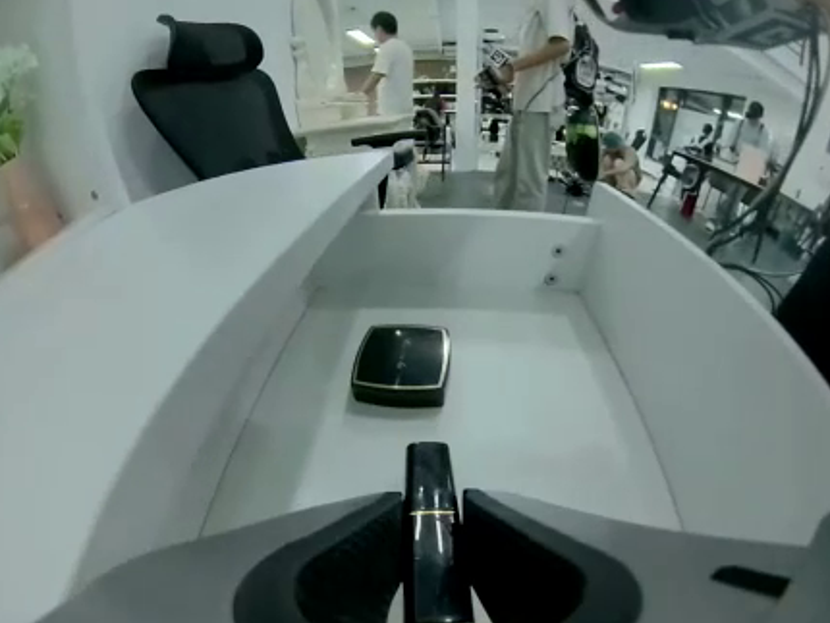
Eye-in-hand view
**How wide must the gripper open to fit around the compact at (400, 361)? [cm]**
6.5 centimetres

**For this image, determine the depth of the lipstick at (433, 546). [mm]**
99 millimetres

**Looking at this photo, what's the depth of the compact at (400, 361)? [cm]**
19.6 centimetres

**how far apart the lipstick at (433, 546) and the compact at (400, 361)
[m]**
0.122 metres

